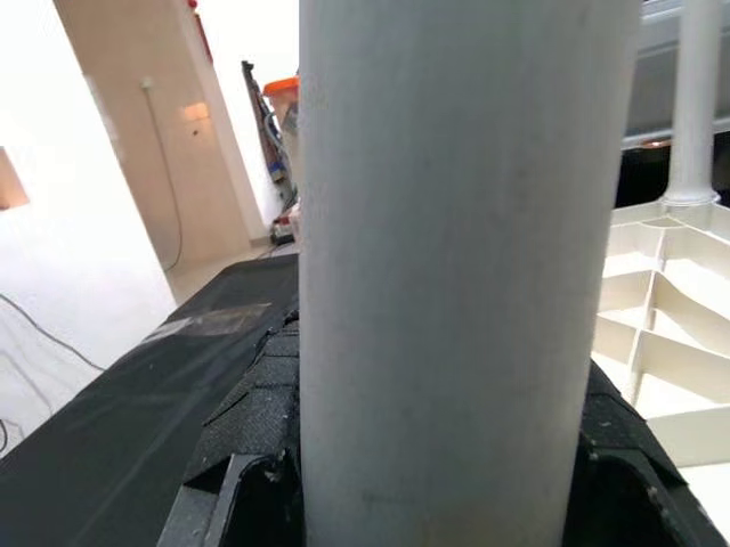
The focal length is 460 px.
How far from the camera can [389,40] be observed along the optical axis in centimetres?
4.7

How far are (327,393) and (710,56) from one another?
22.35 inches

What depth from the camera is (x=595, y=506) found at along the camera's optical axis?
0.062 meters

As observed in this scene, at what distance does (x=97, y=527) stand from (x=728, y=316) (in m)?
0.446

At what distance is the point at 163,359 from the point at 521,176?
53.2 centimetres

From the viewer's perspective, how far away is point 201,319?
1.953ft

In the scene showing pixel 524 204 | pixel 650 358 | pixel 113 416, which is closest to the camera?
pixel 524 204

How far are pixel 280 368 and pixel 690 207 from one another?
551 mm

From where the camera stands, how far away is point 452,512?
53 mm

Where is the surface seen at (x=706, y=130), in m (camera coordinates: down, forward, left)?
(-0.140, 0.473, -0.350)

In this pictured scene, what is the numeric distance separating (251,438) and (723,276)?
437mm

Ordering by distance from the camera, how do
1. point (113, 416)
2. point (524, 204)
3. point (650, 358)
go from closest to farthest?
1. point (524, 204)
2. point (650, 358)
3. point (113, 416)

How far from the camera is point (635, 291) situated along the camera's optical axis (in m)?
0.370

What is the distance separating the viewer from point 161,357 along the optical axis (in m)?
0.519

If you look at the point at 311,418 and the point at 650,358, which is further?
the point at 650,358

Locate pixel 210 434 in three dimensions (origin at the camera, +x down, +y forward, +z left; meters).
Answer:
(0.023, 0.063, 0.021)

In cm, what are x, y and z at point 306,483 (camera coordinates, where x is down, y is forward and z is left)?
(2.8, 6.0, 0.7)

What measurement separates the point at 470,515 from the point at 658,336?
11.75 inches

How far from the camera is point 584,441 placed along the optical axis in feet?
0.204

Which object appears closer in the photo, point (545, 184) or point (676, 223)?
point (545, 184)

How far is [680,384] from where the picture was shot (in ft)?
0.909

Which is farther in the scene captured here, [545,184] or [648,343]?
[648,343]

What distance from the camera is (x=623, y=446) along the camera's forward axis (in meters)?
0.062
